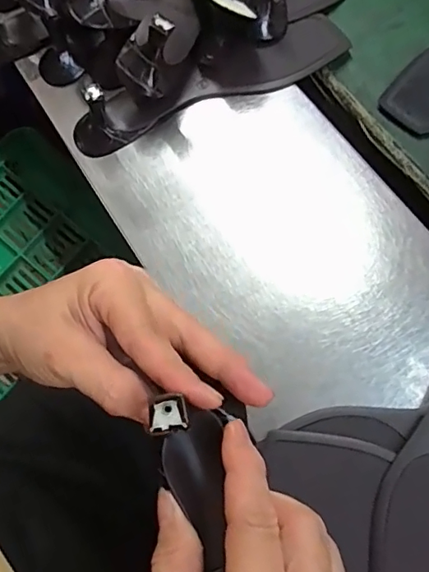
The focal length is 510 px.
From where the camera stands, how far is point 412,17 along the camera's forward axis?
49.2 cm

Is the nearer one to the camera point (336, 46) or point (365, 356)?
point (365, 356)

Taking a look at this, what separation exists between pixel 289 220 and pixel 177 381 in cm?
22.9

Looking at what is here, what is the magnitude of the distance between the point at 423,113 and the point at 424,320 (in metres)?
0.193

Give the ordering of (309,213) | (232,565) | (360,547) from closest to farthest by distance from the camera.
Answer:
1. (232,565)
2. (360,547)
3. (309,213)

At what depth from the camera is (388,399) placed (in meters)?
0.352

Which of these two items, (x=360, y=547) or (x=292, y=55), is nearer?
(x=360, y=547)

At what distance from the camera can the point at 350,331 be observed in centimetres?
37.6

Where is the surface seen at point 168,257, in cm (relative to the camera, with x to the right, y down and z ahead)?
(-3.6, -2.2, 41.5)

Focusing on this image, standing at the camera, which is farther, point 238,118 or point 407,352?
point 238,118

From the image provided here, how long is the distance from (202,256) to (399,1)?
0.328m

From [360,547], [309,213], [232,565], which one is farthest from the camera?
[309,213]

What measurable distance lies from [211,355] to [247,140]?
26.2 centimetres

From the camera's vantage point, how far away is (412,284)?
1.257ft

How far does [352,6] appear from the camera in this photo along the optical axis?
50.2 centimetres

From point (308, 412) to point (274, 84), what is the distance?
28.3cm

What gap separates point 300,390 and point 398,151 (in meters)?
0.226

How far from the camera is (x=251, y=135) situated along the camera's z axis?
1.476 ft

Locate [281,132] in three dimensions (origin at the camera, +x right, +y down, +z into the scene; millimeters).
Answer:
(58, -130, 443)

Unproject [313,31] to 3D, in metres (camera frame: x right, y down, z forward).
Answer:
(0.092, -0.235, 0.481)

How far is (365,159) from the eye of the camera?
42.6cm

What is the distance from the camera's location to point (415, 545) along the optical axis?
317 millimetres

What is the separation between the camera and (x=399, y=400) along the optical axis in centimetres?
35.0
